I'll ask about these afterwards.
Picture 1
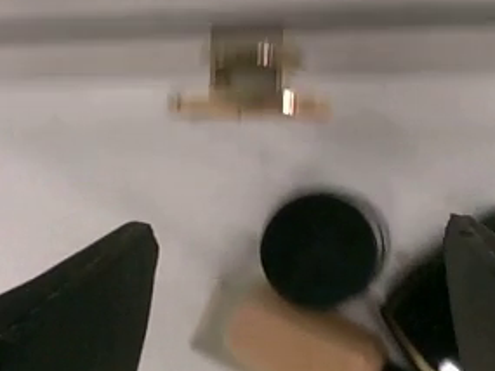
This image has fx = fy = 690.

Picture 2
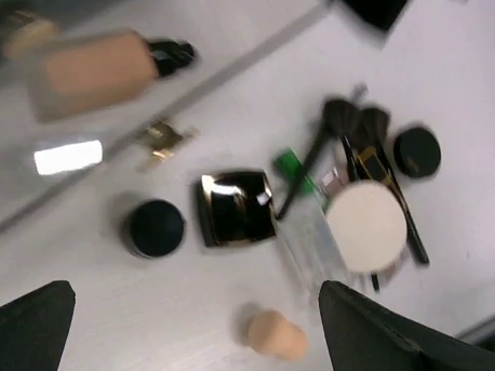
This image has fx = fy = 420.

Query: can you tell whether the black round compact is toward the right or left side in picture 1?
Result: right
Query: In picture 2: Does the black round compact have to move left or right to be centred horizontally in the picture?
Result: right
